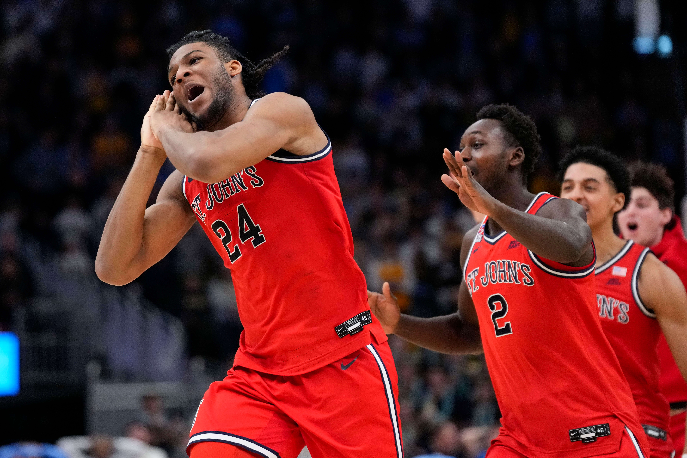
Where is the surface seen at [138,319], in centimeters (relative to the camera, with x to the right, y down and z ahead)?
(-302, 134, 2420)

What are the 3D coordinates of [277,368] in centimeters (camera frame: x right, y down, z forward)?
(-29, 61, 715)

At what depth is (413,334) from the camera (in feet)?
29.7

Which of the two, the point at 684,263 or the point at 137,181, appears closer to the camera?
the point at 137,181

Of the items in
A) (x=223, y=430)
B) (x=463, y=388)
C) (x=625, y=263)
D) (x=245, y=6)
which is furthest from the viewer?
(x=245, y=6)

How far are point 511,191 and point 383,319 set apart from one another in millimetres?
1231

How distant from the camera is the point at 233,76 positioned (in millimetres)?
7953

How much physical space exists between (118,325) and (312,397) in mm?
17658

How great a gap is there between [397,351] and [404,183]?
22.2 feet

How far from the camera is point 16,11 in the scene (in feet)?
100

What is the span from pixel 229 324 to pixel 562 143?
8.50m

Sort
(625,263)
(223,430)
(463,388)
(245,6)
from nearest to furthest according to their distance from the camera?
(223,430) < (625,263) < (463,388) < (245,6)

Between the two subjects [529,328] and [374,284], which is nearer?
[529,328]

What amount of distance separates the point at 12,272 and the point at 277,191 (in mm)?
16302

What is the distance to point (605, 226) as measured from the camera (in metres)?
9.34

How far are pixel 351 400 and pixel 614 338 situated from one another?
94.5 inches

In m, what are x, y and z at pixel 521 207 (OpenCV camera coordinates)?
(0.86, -0.10, 7.97)

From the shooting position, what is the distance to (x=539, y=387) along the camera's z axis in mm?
7566

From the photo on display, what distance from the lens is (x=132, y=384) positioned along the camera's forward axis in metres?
23.6

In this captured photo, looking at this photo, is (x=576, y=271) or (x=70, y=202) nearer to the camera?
(x=576, y=271)

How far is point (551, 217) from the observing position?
24.6 feet

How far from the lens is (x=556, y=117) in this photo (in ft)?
100

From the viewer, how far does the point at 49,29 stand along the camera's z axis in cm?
3019
